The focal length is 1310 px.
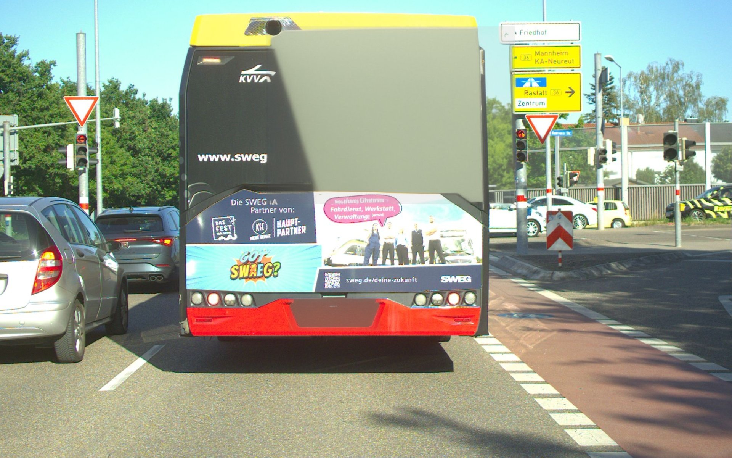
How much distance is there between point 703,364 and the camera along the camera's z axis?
12.3 m

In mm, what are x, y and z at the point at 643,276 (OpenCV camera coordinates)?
(5290, 987, 24670)

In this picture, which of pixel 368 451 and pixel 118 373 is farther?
pixel 118 373

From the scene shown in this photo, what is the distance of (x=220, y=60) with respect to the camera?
34.5 ft

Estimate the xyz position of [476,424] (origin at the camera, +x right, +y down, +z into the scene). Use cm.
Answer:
(77, 136, 893)

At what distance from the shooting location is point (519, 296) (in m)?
20.2

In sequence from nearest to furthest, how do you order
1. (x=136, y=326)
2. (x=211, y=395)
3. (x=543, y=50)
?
1. (x=211, y=395)
2. (x=136, y=326)
3. (x=543, y=50)

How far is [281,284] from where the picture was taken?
34.6ft

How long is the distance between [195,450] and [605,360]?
557 centimetres

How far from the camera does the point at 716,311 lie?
705 inches

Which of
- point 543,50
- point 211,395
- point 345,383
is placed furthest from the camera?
point 543,50

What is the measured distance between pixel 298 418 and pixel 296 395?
104cm

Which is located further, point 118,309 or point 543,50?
point 543,50

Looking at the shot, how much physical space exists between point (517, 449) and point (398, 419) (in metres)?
1.34

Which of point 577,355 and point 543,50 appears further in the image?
point 543,50

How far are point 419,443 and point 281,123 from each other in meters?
3.23

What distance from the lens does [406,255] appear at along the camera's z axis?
10570mm

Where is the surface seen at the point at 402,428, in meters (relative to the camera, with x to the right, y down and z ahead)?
(0.26, 1.37, 8.81)

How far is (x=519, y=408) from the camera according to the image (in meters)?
9.59

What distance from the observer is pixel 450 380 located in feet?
36.5

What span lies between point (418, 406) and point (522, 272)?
54.2 feet

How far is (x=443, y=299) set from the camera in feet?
34.6

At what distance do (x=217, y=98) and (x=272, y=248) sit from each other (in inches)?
50.3
